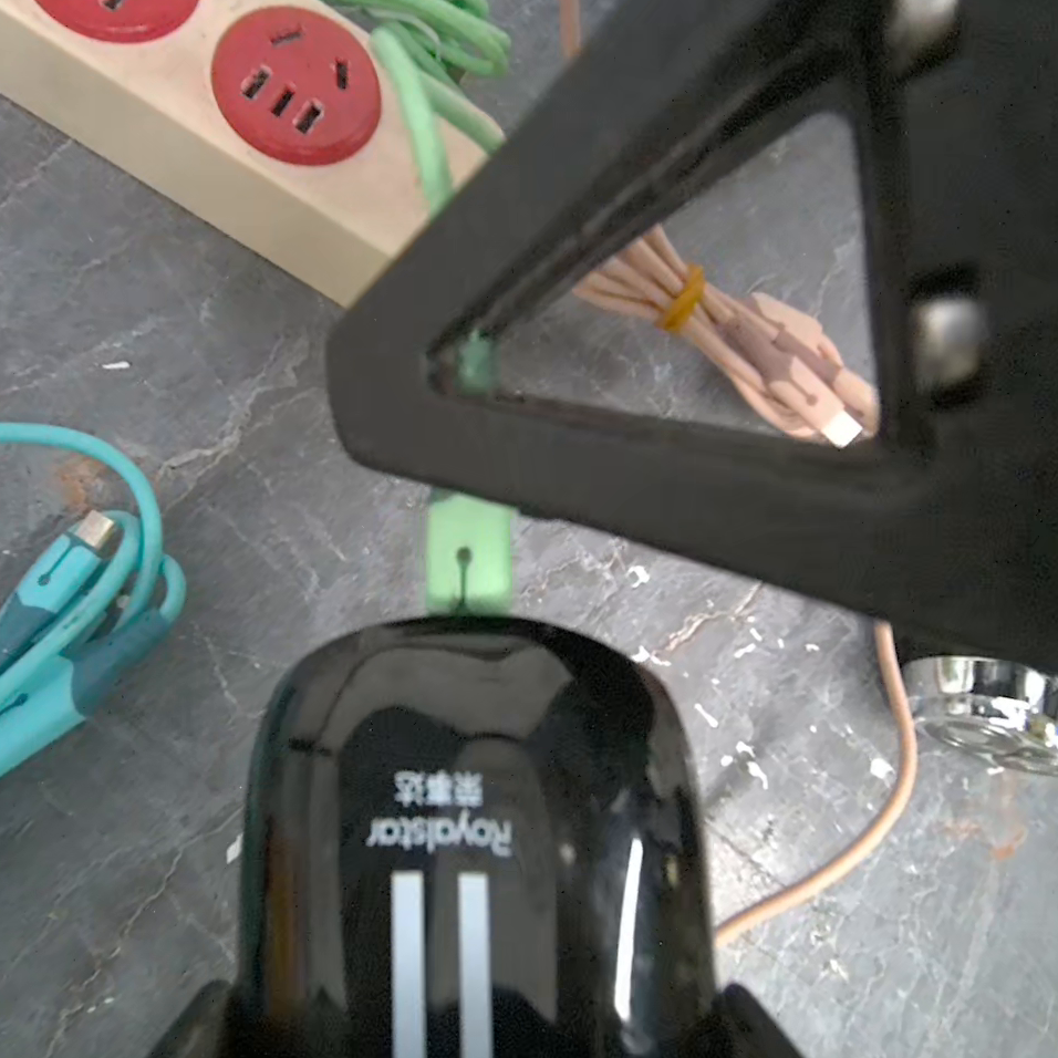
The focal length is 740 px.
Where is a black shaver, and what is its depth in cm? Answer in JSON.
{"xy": [475, 838], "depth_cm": 7.7}
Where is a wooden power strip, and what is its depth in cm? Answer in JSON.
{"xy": [132, 91], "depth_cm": 15.8}
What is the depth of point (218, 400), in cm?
17.8
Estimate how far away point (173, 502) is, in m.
0.171
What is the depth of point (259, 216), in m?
0.174
